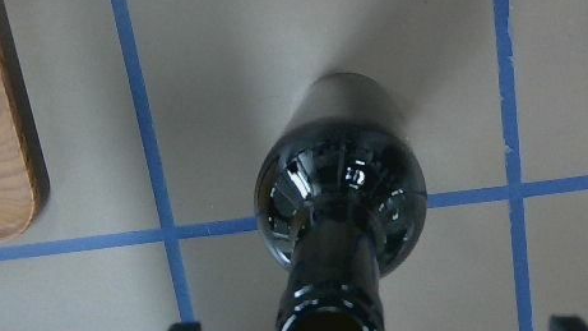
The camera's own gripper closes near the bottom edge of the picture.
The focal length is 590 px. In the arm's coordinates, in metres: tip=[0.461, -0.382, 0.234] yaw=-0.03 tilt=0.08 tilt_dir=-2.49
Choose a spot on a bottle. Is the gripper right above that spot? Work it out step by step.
Bottle: at (341, 196)
Where the gripper would land: (371, 330)
Gap right in the image ~ -0.011 m
Gap up in the image ~ 0.018 m
Image right, in the arm's axes = (cos(yaw), sin(yaw)) = (cos(-0.03), sin(-0.03)) = (1.000, -0.030)
Image up, in the arm's axes = (-sin(yaw), cos(yaw)) = (0.030, 1.000)
Move = gap right * image right + gap up * image up = -0.011 * (1.000, -0.030) + 0.018 * (0.030, 1.000) = (-0.010, 0.018) m
New position = tip + move = (0.461, -0.382) + (-0.010, 0.018) = (0.451, -0.364) m
Distance to move = sqrt((-0.010)**2 + 0.018**2) = 0.021 m
Lined up (within 0.02 m)? 0.021 >= 0.02, so no
